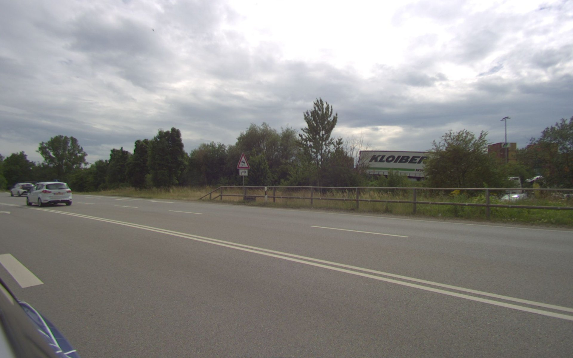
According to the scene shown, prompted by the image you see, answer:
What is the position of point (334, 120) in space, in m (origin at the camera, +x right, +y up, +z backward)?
(4.71, 5.01, -26.75)

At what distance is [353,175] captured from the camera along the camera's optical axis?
83.7ft

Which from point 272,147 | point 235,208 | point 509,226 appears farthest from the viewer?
point 272,147

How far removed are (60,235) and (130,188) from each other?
40760 millimetres

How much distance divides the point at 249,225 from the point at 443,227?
20.7 feet

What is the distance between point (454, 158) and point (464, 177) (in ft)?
4.18

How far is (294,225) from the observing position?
401 inches

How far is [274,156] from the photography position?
43858mm

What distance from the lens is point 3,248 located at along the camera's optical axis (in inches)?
270

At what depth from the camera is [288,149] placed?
141ft

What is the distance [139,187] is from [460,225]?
45033 millimetres

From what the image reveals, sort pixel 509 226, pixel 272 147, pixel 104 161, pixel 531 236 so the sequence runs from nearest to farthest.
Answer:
pixel 531 236 < pixel 509 226 < pixel 272 147 < pixel 104 161

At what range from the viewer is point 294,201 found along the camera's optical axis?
18.5m

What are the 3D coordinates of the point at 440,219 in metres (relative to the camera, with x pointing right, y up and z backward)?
(5.86, -1.49, -11.03)

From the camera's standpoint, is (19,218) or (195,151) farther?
(195,151)

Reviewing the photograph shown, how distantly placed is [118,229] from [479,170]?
63.4 ft

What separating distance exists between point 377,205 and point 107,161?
6264 cm

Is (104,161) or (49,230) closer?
(49,230)

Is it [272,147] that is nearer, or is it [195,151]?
[272,147]

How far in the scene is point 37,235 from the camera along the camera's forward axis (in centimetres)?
856

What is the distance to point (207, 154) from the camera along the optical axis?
153ft

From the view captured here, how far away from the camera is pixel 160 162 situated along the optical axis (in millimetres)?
37425

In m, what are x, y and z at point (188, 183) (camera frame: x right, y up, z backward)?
(-16.44, -1.03, -52.30)
